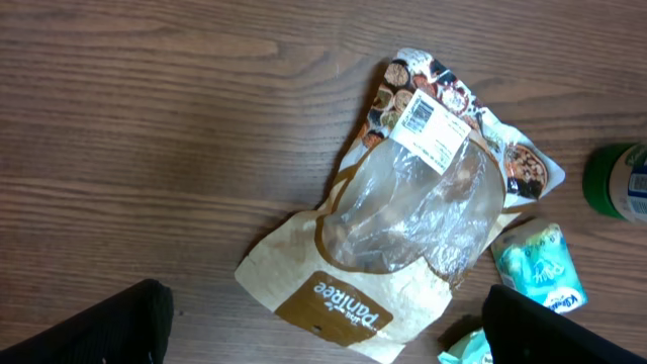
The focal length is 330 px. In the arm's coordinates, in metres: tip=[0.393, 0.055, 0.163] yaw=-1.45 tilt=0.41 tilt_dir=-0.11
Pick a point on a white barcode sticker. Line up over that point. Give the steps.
White barcode sticker: pixel (430, 131)
Spot straight below the gripper: (303, 217)
Offset right in the picture ~ 0.083 m
Offset up in the picture ~ 0.061 m
Picture right, in the arm's axes = (cos(yaw), sin(yaw)) = (cos(-1.45), sin(-1.45)) = (0.121, -0.993)
Picture up, in the arm's axes = (-sin(yaw), cos(yaw)) = (0.993, 0.121)
Move = offset right * picture right + offset up * picture up = 0.083 * (0.121, -0.993) + 0.061 * (0.993, 0.121) = (0.071, -0.075) m
Target = tip + move = (0.393, 0.055) + (0.071, -0.075) = (0.464, -0.020) m
Distance to move = sqrt(0.071**2 + (-0.075)**2) = 0.103 m
Lined up before moving (within 0.02 m)? 0.103 >= 0.02, so no
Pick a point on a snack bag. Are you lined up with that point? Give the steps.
Snack bag: pixel (356, 271)
Spot straight below the gripper: (303, 217)
Offset right in the picture ~ 0.035 m
Offset up in the picture ~ -0.033 m
Picture right, in the arm's axes = (cos(yaw), sin(yaw)) = (cos(-1.45), sin(-1.45)) = (0.121, -0.993)
Picture up, in the arm's axes = (-sin(yaw), cos(yaw)) = (0.993, 0.121)
Move = offset right * picture right + offset up * picture up = 0.035 * (0.121, -0.993) + (-0.033) * (0.993, 0.121) = (-0.029, -0.039) m
Target = tip + move = (0.393, 0.055) + (-0.029, -0.039) = (0.364, 0.016) m
Distance to move = sqrt((-0.029)**2 + (-0.039)**2) = 0.049 m
Lined up (within 0.02 m)? 0.049 >= 0.02, so no
